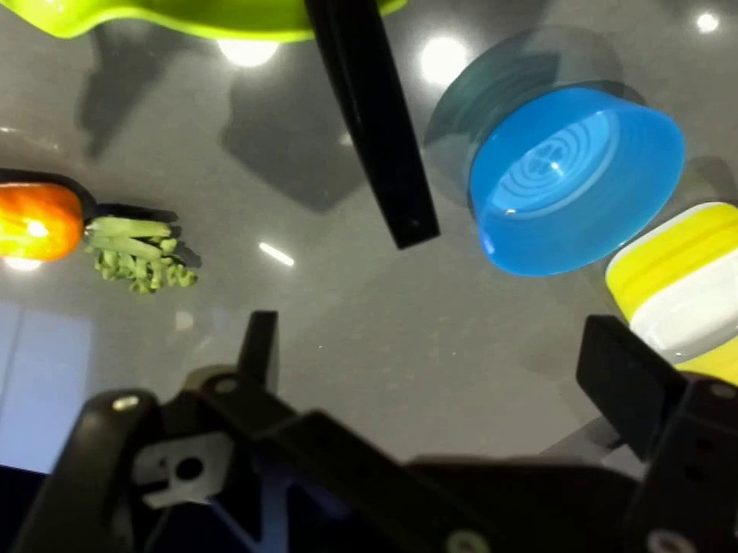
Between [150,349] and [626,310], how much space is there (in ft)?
1.178

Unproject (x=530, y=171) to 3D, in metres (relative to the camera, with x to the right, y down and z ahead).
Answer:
(0.103, -0.067, 0.370)

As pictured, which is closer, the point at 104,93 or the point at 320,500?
the point at 320,500

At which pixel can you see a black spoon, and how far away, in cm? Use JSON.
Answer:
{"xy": [373, 131], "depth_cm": 17.4}

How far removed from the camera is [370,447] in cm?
9.0

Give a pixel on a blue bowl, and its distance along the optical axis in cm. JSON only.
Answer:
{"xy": [628, 192], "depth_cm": 37.2}

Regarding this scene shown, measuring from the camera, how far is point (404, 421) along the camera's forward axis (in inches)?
22.94

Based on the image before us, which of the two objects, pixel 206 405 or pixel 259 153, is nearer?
pixel 206 405

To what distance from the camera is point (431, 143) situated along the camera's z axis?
340 mm

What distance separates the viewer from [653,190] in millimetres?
357

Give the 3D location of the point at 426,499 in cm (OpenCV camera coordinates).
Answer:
(0.8, 3.0, 7.7)

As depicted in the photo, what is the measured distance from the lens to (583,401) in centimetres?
64.2

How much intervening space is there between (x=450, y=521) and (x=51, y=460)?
0.524 metres

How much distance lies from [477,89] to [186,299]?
23.0cm

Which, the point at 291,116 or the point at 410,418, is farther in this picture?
the point at 410,418

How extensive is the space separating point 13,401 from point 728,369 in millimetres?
636

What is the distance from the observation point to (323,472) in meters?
0.084

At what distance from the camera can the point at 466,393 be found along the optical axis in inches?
22.42

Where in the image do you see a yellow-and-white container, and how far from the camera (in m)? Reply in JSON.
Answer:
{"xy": [683, 246], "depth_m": 0.416}

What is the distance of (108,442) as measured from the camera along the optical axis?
0.306 ft
